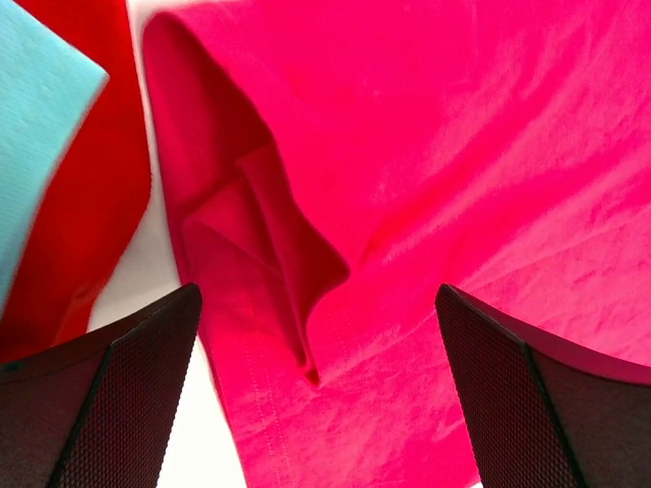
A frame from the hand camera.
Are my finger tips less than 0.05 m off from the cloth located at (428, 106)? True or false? False
